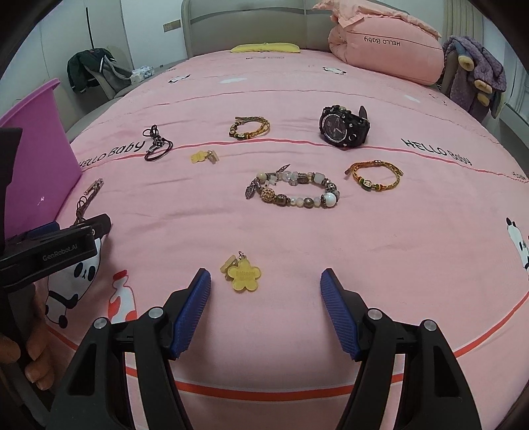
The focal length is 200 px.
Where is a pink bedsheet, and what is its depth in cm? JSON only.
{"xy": [430, 247], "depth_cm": 13.1}
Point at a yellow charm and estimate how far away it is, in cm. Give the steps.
Location: (245, 275)
Opposite edges: (232, 285), (257, 267)
Apparent size = √((257 - 232)² + (285 - 267)²) = 31 px
True size ≈ 2.0 cm
Distance = focal length · true size / apparent size = 200 · 2.0 / 31 = 12.9 cm
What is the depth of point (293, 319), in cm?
10.9
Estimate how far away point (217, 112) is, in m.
0.298
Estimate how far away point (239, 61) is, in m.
0.724
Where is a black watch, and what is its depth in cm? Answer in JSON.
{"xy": [342, 129], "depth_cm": 21.5}
